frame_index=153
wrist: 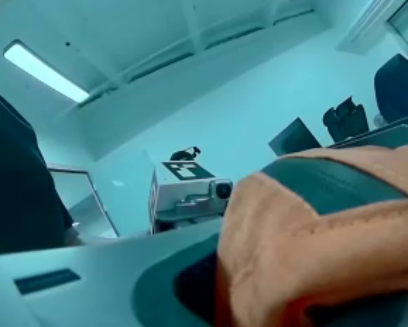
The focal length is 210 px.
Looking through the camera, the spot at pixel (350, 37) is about 2.65 m away.
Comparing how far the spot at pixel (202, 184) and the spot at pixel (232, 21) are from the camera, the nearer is the spot at pixel (202, 184).
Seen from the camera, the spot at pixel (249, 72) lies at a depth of 3.24 m.
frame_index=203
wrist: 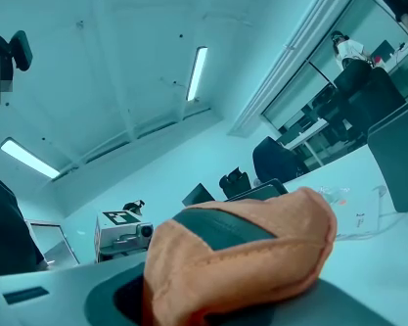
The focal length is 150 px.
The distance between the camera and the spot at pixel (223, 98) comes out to 4.11 m.
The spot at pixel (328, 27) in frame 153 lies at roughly 3.09 m from the camera.
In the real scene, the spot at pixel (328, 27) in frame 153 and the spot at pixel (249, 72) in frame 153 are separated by 2.01 m, point to point.
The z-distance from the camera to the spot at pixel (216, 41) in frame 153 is 3.44 m.
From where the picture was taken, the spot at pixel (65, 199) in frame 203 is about 2.43 m away.
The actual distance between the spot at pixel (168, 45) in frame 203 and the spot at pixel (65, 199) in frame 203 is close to 3.91 m.
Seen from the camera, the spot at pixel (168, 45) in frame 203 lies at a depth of 2.22 m.
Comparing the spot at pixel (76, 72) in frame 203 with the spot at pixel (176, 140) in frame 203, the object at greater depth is the spot at pixel (176, 140) in frame 203.
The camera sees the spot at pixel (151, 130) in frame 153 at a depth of 3.41 m.
